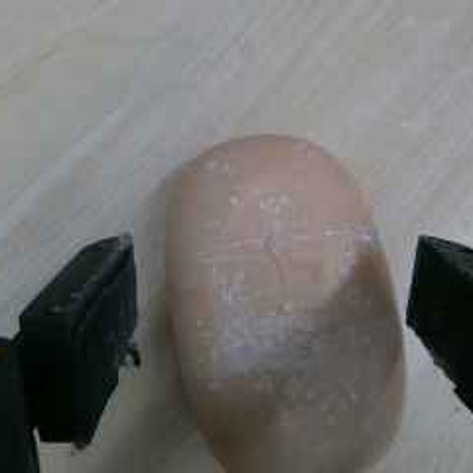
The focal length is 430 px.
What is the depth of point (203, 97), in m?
0.139
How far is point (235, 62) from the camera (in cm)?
14.3
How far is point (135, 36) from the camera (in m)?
0.141
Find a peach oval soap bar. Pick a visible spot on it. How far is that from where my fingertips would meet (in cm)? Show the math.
Where the fingertips would meet: at (275, 261), depth ≈ 11.2 cm
Peach oval soap bar: at (284, 314), depth ≈ 9.7 cm
Forward = object depth - fingertip depth = 9.7 - 11.2 = -1.5 cm
Right of the fingertips ≈ 0.1 cm
Down from the fingertips ≈ 1.1 cm
Distance = √(forward² + right² + down²) = √((-1.5)² + 0.1² + 1.1²) = 1.9 cm
